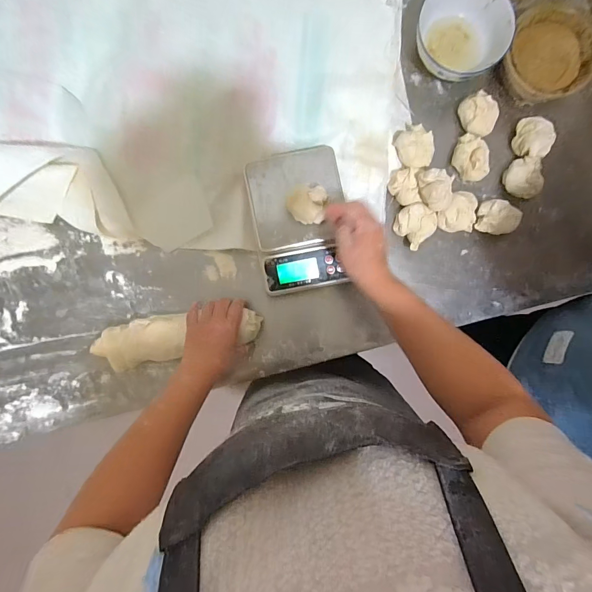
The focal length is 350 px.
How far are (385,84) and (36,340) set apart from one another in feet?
2.380

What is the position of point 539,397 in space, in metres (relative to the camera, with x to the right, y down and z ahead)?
(0.383, 0.159, 0.538)

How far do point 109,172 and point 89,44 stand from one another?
22.7 centimetres

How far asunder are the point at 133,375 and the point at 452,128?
68.2 cm

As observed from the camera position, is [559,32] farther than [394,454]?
Yes

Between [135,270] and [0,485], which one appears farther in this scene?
[0,485]

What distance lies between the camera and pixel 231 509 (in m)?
0.233

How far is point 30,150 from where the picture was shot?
45.9 centimetres

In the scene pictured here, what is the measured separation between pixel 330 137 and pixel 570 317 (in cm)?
49.1

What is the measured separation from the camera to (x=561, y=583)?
15.7 cm

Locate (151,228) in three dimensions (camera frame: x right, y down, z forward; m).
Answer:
(-0.233, -0.109, 0.569)

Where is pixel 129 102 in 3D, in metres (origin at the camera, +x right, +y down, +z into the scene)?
(-0.241, -0.281, 0.508)

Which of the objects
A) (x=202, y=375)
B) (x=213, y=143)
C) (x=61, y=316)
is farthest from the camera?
(x=61, y=316)

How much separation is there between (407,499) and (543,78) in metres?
0.684

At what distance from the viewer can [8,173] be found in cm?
46.0

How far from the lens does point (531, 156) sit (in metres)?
0.562

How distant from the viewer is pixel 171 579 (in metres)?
0.200

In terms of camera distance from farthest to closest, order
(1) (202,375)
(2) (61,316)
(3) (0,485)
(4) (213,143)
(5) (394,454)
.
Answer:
1. (3) (0,485)
2. (2) (61,316)
3. (4) (213,143)
4. (1) (202,375)
5. (5) (394,454)

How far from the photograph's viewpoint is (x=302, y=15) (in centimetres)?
58.6

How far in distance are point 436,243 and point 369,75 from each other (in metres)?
0.305

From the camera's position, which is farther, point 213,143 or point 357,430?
point 213,143

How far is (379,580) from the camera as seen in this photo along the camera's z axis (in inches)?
7.26

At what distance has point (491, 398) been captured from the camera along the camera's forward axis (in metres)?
0.348
